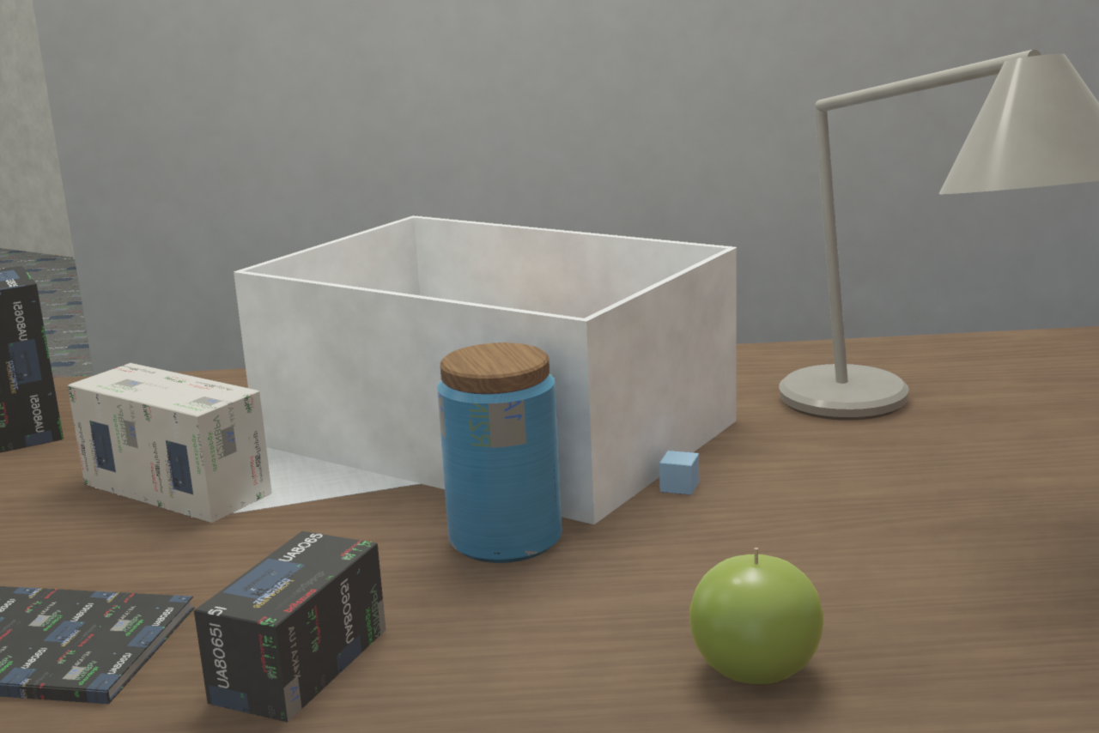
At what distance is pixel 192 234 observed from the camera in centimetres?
168.3

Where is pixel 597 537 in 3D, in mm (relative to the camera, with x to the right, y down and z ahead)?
(37, 134, 1030)

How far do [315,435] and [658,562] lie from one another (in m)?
0.378

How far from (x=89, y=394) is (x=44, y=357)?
0.526 ft

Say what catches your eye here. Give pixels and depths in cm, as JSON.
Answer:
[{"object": "jar", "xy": [500, 451], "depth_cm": 96.1}]

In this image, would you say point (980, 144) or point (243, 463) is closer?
point (980, 144)

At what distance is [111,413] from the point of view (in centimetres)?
112.3

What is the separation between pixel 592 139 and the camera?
1.655 metres

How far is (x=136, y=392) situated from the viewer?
44.06 inches

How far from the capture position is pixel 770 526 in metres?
1.034

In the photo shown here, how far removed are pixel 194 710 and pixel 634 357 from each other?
0.443 metres

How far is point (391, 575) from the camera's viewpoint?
3.230ft

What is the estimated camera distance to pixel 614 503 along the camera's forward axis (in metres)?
1.074

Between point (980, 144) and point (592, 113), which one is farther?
point (592, 113)

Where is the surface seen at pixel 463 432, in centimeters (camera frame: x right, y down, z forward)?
(-6.3, 4.8, 96.3)

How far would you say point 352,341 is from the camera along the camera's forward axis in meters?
1.142

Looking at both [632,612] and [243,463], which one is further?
[243,463]

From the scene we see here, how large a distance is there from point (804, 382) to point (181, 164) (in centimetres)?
84.5
